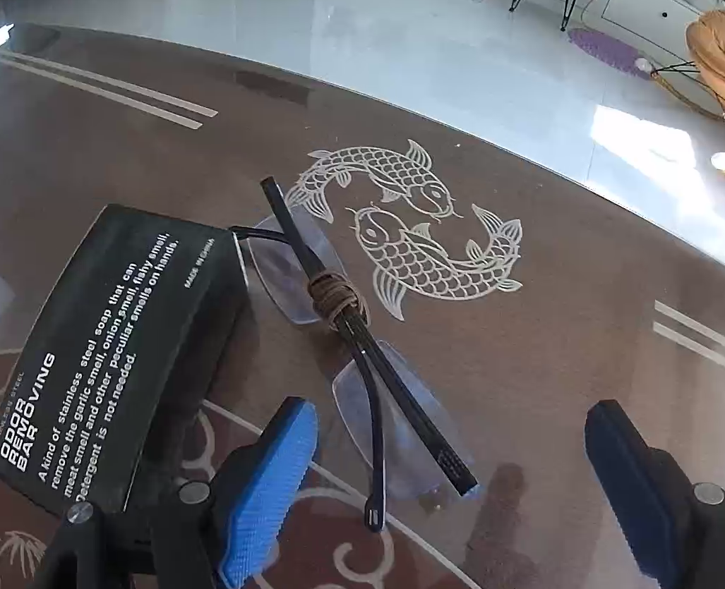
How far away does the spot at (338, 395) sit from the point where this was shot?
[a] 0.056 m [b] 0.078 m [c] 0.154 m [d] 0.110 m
[c]
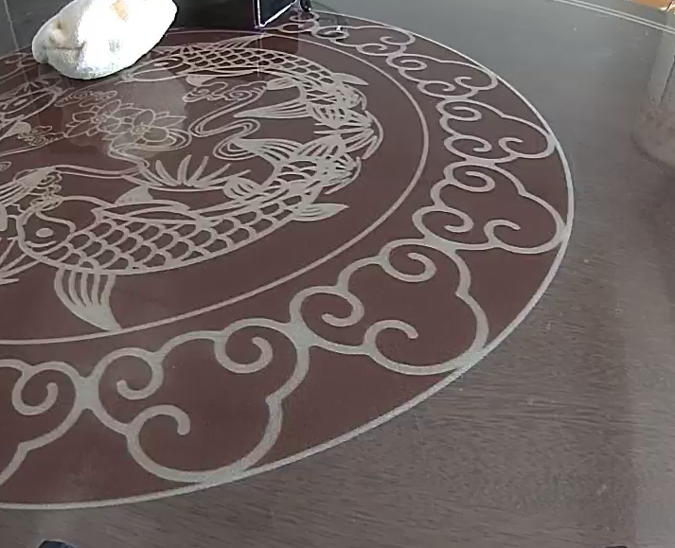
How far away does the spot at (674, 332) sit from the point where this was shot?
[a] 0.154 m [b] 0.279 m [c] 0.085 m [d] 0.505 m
[a]
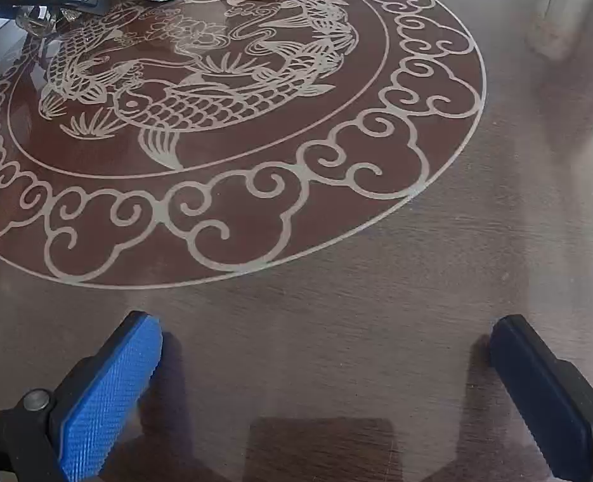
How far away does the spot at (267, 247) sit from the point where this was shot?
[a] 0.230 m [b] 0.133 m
[b]
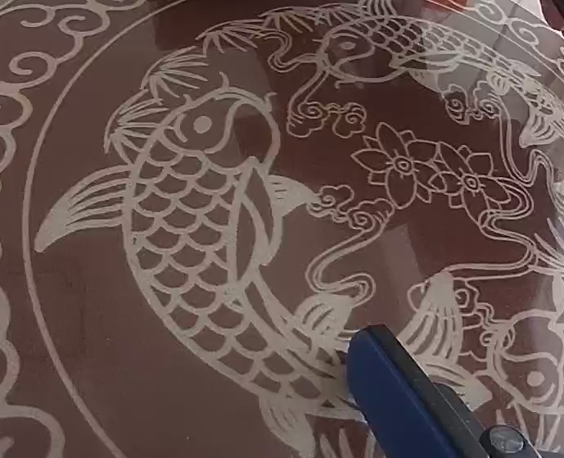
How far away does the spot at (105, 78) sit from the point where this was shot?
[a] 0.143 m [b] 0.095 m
[a]
